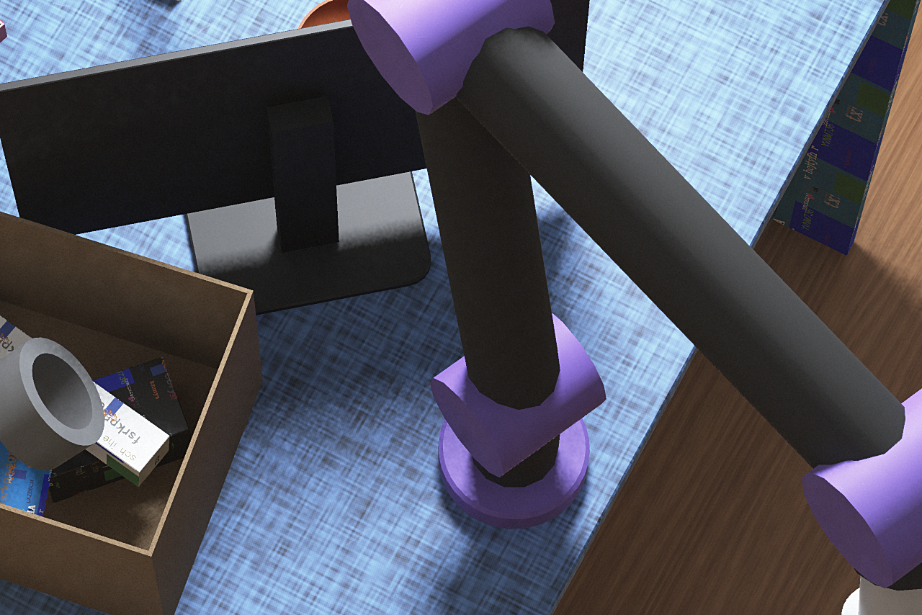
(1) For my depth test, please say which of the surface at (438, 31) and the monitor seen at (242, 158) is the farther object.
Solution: It would be the monitor seen at (242, 158).
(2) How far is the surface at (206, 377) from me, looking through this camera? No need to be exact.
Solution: I'd say 348 cm.
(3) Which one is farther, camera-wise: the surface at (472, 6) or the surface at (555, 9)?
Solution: The surface at (555, 9) sits farther back.
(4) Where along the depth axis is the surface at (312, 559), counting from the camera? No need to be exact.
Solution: 342 cm or so.
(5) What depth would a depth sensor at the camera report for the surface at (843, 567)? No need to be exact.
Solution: Looks like 428 cm.
